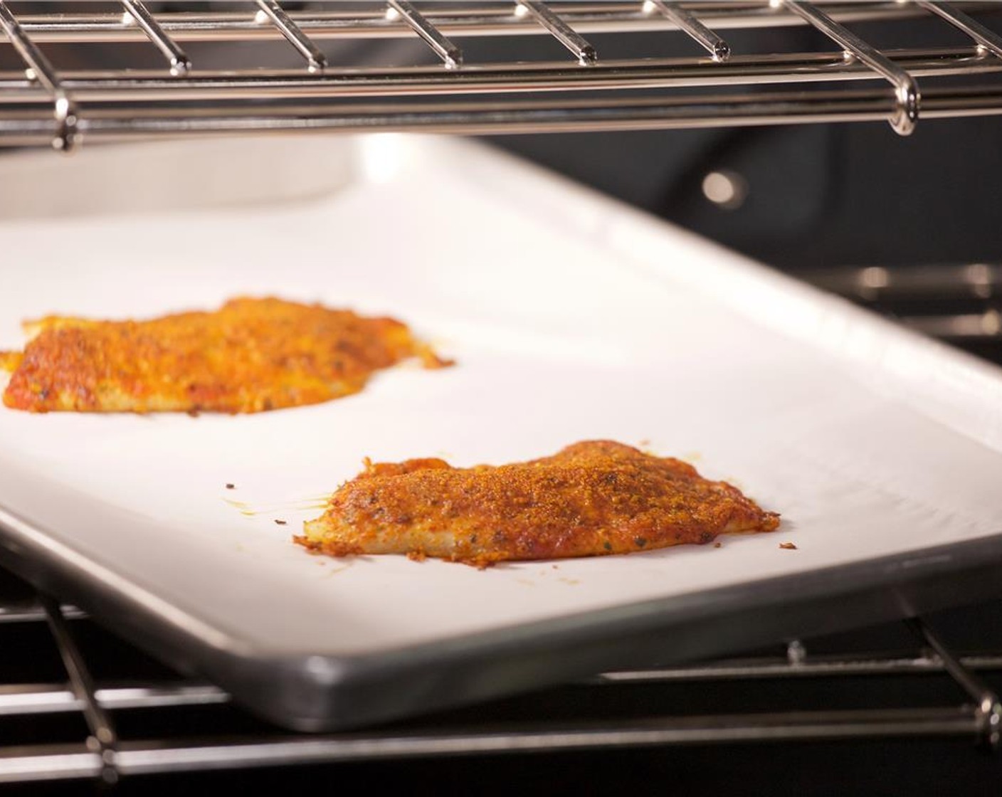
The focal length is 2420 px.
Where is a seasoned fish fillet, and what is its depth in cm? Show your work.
Position in the image: (531, 508)
Opposite edges: (307, 524), (771, 512)
Span in pixels = sqrt((771 - 307)^2 + (524 - 512)^2) = 464 px
Actual span ≈ 16.0 cm
Distance from the camera = focal length * actual span / span in pixels = 2420 * 16.0 / 464 = 83.4 cm
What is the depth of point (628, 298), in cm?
109.6
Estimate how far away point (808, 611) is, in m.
0.76
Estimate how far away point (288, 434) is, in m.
0.93
